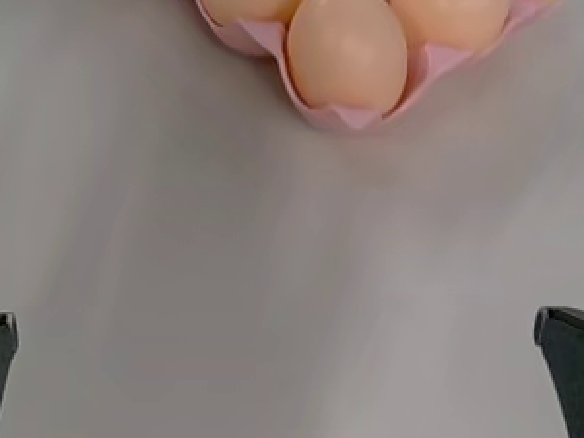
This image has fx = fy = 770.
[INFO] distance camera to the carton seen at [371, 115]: 246mm.
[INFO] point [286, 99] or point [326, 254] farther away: Point [286, 99].
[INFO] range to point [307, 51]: 246mm.
